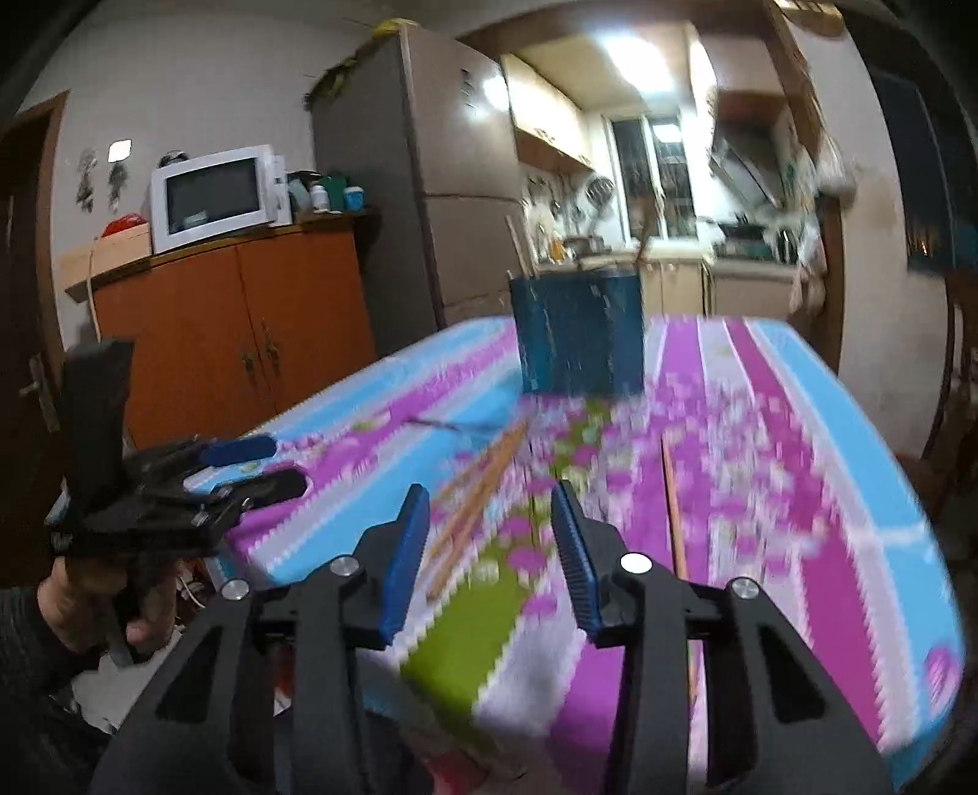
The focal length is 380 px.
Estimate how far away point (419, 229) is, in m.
1.03
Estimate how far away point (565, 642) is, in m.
0.16
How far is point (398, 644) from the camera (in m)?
0.17
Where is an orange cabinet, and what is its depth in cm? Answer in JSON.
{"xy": [233, 331], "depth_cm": 78.8}
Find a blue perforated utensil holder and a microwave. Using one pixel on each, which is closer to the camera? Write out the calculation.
Blue perforated utensil holder: at (578, 331), depth ≈ 38.3 cm
Microwave: at (214, 196), depth ≈ 65.7 cm
Comparison: 38.3 < 65.7
Closer to the camera: blue perforated utensil holder
